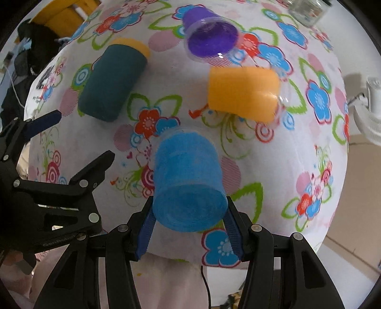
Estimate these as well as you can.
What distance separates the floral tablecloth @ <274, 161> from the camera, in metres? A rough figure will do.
0.18 metres
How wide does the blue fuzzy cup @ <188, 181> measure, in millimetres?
49 millimetres
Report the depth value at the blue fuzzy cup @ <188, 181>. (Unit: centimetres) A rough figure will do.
9 centimetres
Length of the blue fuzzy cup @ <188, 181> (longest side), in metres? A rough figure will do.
0.08 metres
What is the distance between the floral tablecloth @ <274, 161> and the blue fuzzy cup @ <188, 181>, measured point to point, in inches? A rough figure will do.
6 inches
